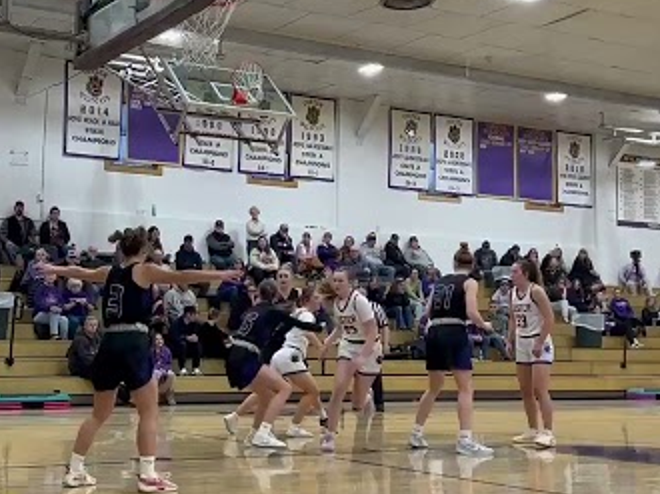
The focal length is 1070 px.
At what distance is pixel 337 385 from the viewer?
395 inches

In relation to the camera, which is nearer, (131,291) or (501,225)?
(131,291)

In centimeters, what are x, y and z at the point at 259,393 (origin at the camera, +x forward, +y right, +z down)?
(997, -67, 136)

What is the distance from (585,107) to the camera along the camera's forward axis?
25.3m

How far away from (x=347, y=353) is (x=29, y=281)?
9.15 m

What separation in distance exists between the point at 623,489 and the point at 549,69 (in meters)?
15.8

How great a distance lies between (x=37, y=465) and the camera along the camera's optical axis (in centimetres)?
841

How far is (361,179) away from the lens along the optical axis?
80.3 ft

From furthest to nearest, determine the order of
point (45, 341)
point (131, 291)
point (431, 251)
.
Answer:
1. point (431, 251)
2. point (45, 341)
3. point (131, 291)

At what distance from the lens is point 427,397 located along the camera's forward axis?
9958 millimetres

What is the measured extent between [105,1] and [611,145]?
20.9m

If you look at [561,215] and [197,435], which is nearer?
[197,435]

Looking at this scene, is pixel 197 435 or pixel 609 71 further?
pixel 609 71

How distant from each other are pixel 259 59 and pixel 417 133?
5.72 m

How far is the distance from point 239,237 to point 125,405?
7232 millimetres

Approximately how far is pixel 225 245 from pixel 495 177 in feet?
26.4

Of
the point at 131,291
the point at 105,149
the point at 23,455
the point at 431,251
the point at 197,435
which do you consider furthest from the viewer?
the point at 431,251

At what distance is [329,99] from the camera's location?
2403cm

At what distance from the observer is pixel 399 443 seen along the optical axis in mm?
10807

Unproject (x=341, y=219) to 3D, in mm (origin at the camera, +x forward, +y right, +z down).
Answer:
(24173, 240, -632)

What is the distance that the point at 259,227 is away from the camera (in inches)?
882

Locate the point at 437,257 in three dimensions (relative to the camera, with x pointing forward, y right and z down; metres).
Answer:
(25.49, 2.51, 0.24)

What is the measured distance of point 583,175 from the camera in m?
28.2
